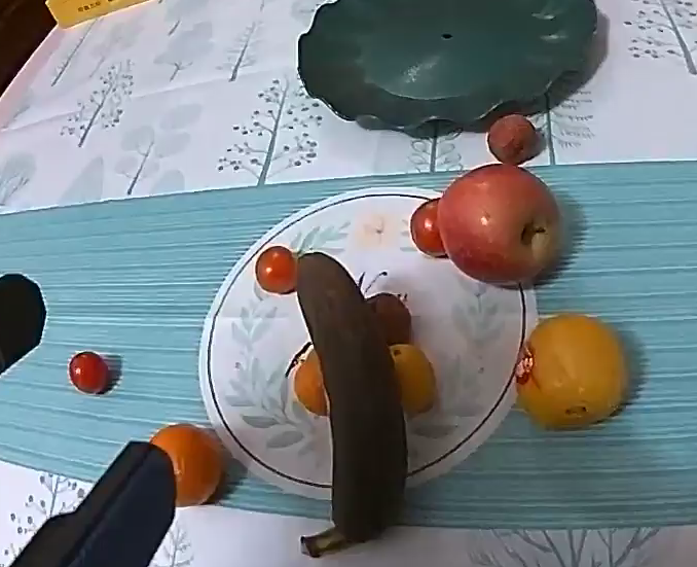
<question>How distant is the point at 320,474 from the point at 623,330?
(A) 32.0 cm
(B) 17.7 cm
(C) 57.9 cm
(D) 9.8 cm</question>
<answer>(B)</answer>
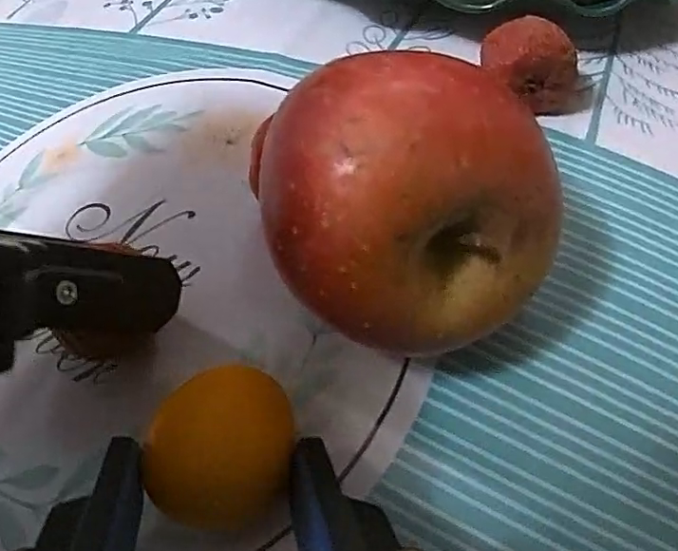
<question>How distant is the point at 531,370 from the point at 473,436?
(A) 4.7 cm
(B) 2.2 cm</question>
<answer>(B)</answer>
